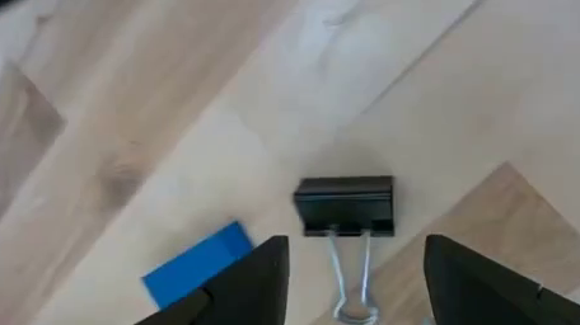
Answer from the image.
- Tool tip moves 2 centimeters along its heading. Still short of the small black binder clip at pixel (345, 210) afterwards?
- Yes
